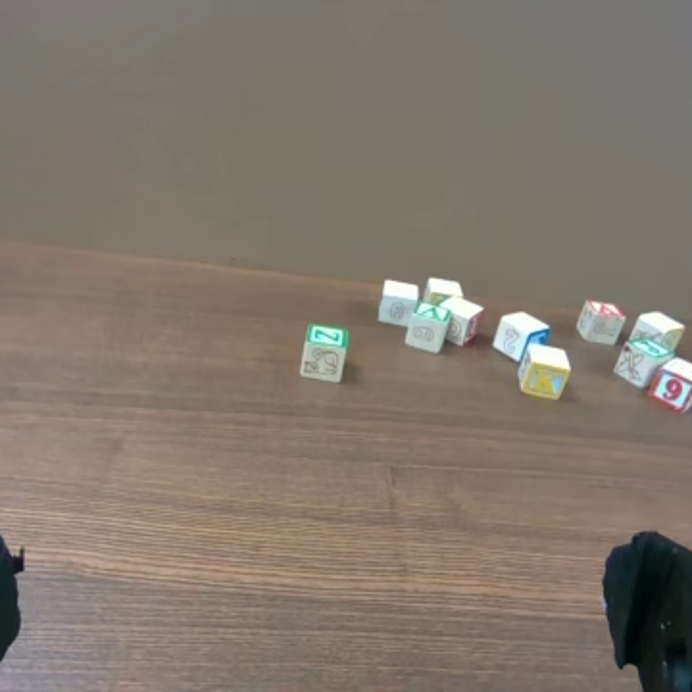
(1) How far forward until the jaws are level with the pale cube at (327, 339)? Give it in cm.
Solution: 34.2 cm
(2) Sideways distance, fingertips to the pale cube at (327, 339)? Give it in cm.
Solution: Right 0.3 cm
